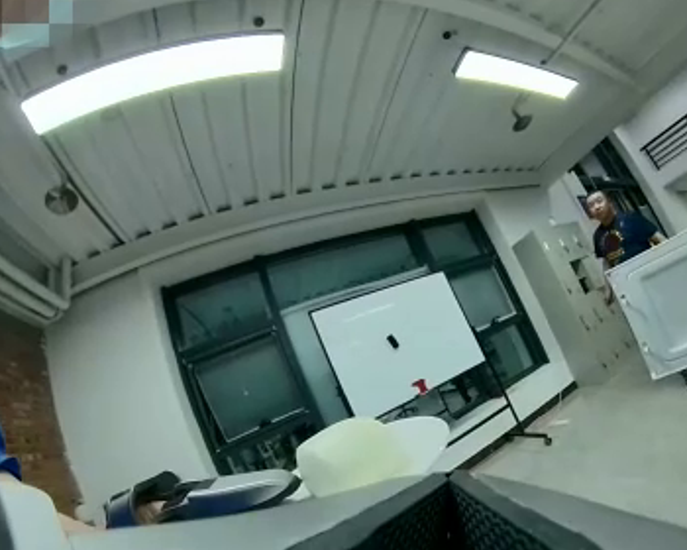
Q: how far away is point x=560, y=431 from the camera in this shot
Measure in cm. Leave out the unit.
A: 176
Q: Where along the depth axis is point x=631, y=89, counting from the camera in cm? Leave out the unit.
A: 200
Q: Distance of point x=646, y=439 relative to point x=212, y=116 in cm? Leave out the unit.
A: 337
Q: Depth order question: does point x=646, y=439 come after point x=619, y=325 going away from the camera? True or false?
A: False.
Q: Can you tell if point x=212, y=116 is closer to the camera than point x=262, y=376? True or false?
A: True.
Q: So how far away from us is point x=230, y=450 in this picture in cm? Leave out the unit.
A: 242
